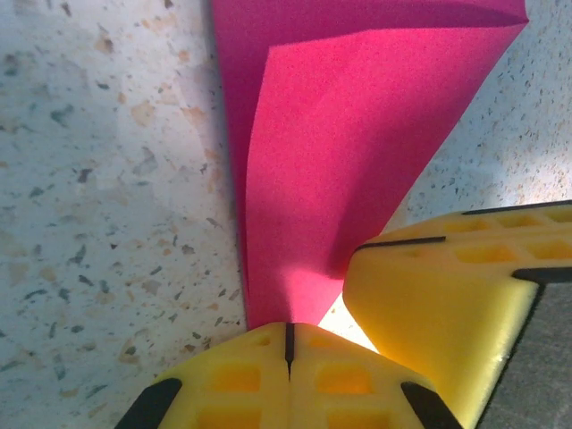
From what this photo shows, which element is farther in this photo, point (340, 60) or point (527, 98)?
point (527, 98)

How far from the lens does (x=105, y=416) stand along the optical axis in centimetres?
7.1

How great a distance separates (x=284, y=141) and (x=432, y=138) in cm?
5.7

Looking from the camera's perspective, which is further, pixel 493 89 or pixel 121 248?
pixel 493 89

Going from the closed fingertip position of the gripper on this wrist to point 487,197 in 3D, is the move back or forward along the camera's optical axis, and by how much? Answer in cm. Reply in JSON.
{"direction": "forward", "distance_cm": 4.9}

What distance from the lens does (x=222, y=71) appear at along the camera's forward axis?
0.063 m

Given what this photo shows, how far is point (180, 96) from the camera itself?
6.3cm

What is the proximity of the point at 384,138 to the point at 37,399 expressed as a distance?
9.4cm

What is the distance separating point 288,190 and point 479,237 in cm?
4.5

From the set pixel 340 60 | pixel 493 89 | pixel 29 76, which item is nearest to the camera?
pixel 29 76

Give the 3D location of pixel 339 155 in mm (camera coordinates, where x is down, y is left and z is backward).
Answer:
(-14, -13, -84)

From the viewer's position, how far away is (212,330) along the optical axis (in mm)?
81

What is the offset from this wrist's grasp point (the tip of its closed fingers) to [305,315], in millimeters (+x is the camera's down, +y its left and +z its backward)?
(-6, -4, -2)

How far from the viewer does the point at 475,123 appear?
12.2 cm

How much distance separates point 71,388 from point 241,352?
0.033 meters

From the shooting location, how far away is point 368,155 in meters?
0.090

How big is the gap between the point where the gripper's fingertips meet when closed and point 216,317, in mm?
24

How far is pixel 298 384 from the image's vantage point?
61mm

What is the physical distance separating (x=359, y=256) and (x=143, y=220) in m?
0.049

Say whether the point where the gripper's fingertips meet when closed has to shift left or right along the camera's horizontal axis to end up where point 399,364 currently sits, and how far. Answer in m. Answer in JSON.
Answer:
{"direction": "right", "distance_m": 0.023}

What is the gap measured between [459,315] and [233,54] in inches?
2.47

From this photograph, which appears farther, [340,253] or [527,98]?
[527,98]

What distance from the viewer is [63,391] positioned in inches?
2.55

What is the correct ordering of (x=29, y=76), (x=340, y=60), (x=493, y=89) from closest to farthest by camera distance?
(x=29, y=76) < (x=340, y=60) < (x=493, y=89)

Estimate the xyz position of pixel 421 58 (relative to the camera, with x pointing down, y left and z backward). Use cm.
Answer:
(-4.1, -3.6, -9.1)

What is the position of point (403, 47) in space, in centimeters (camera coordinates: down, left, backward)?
(-4.1, -2.9, -8.6)

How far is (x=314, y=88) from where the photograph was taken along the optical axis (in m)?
0.074
